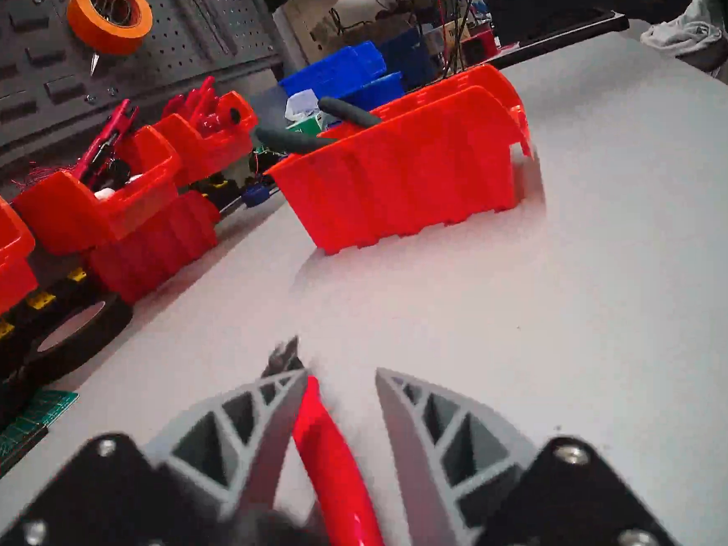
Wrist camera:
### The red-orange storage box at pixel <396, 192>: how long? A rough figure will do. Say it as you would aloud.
Fifteen centimetres

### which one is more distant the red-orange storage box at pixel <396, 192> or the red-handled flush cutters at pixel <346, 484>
The red-orange storage box

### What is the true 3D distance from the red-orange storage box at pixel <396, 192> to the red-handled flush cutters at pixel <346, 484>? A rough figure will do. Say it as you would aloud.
Eighteen centimetres

